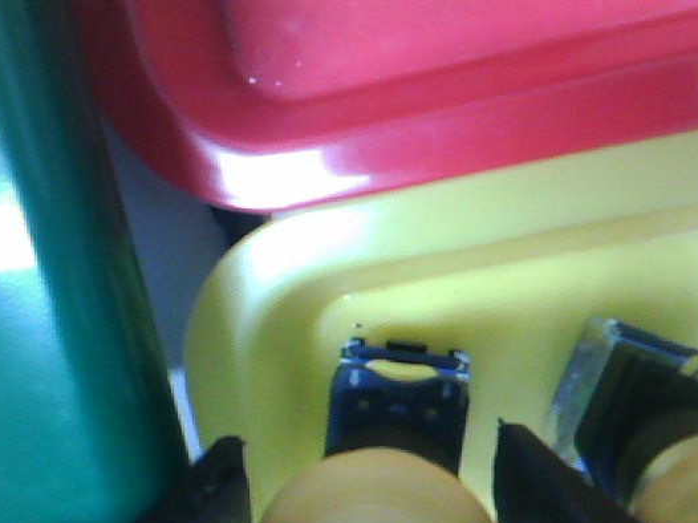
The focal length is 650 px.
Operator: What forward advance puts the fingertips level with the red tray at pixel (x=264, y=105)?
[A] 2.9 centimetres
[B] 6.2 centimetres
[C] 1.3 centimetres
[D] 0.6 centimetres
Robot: [B]
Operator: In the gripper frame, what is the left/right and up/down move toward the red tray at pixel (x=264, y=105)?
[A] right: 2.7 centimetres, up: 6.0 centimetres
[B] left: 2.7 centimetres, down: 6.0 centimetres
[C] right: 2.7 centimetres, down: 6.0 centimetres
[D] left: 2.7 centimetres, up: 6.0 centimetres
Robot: [D]
